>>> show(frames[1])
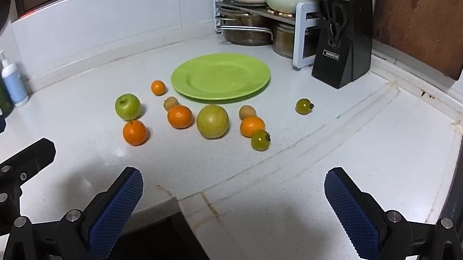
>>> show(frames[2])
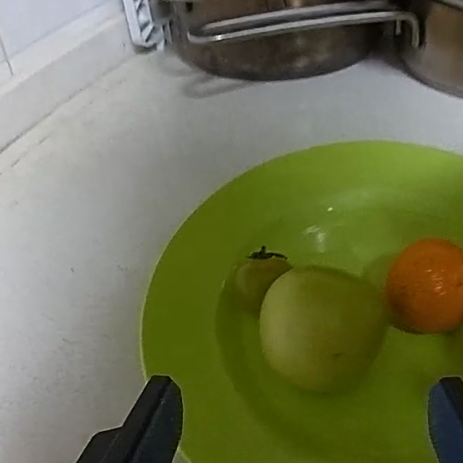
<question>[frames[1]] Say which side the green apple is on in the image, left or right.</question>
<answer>left</answer>
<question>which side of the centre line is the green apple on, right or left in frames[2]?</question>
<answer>right</answer>
